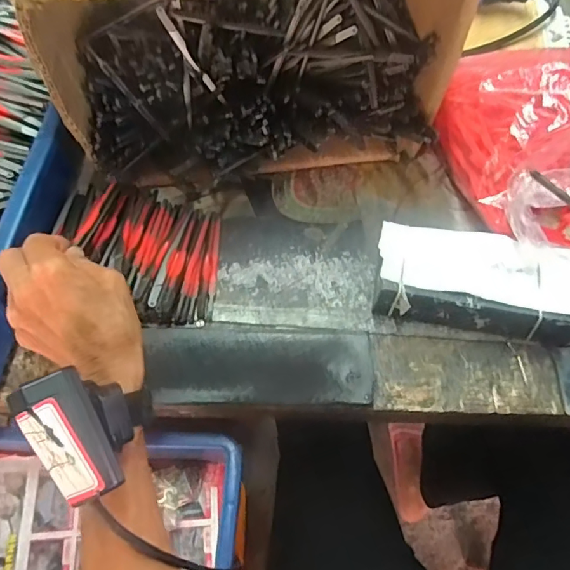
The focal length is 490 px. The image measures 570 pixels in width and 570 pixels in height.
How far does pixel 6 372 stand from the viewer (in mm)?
383

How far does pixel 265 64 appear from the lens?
0.425 meters

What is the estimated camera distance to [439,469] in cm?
75.7

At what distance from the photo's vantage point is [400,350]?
0.391m

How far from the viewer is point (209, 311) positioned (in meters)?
0.403

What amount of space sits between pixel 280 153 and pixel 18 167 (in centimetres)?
20.8

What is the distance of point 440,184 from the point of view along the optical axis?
1.516 ft

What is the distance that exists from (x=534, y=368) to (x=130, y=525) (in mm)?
309

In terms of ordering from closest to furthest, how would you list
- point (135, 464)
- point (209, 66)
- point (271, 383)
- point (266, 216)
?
1. point (135, 464)
2. point (271, 383)
3. point (209, 66)
4. point (266, 216)

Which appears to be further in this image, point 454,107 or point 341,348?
point 454,107

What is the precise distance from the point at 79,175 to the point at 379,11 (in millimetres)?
305

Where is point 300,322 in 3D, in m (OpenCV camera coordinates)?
(0.012, 0.031, 0.398)

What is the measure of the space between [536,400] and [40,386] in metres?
0.342

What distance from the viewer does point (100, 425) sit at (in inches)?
10.30

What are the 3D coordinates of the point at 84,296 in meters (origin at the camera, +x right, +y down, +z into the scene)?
(-0.123, 0.007, 0.297)

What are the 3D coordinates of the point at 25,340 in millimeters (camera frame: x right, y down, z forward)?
(-164, 35, 305)

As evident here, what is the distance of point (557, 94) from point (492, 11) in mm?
231

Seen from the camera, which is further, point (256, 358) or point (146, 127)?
point (146, 127)

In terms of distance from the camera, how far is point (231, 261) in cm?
42.7

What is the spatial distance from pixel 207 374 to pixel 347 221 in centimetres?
18.5

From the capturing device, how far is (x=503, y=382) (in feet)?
1.246

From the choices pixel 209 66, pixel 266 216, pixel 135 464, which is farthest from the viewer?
pixel 266 216

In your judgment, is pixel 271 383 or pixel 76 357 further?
pixel 271 383
